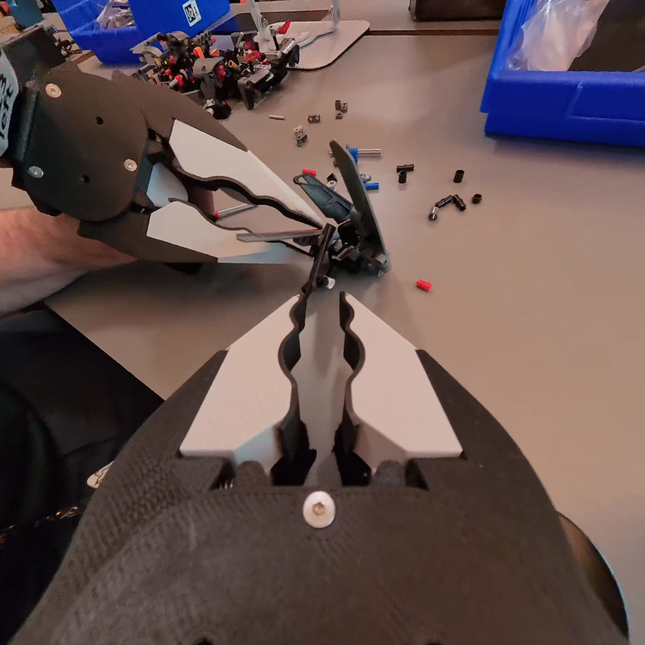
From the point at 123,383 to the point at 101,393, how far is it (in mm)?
18

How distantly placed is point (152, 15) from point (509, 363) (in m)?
0.800

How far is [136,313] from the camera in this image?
0.752ft

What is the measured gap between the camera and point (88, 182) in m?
0.147

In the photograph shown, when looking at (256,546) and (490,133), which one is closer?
(256,546)

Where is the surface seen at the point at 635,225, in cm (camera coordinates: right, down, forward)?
(22.1, -6.9, 19.1)

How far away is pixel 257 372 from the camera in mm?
84

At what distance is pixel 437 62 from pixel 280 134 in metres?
0.230

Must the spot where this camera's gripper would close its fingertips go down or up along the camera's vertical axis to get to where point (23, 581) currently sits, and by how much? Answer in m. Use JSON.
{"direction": "down", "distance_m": 0.189}

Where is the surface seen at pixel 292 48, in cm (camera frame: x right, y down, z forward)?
(-4.2, -38.2, 37.7)

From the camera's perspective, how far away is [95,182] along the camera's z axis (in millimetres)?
144

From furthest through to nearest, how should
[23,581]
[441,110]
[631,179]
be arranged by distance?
[441,110], [631,179], [23,581]

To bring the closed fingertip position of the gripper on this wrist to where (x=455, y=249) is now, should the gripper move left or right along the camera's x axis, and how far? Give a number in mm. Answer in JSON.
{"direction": "right", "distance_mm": 101}

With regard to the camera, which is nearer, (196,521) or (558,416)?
(196,521)

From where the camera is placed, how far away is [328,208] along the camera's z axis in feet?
0.599

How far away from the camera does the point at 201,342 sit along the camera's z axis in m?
0.204

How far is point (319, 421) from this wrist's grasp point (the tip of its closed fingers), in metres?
0.075

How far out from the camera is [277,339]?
98mm

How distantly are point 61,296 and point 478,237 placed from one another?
36.5cm

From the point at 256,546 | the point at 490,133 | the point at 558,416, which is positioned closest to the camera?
the point at 256,546

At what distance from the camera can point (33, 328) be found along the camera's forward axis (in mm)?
267

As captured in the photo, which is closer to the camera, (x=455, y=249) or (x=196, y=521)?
(x=196, y=521)

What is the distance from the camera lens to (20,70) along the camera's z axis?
56.5 cm

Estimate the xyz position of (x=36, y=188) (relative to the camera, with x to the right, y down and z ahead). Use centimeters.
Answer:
(-14.6, -6.9, 13.8)

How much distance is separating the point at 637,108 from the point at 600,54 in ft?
0.302

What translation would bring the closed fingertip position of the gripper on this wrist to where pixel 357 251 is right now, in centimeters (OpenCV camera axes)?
(2.3, -3.4, 3.4)
